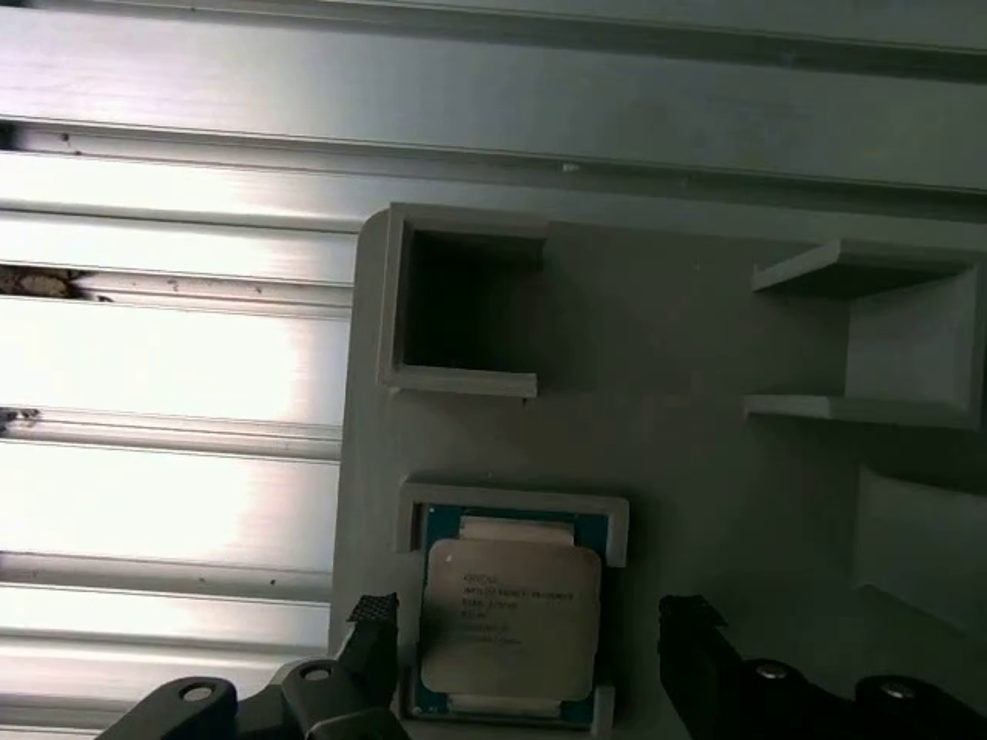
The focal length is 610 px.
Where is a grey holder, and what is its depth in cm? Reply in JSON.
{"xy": [916, 299], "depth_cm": 14.0}
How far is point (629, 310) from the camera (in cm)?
16.4
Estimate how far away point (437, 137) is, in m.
0.169
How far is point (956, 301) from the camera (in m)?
0.129
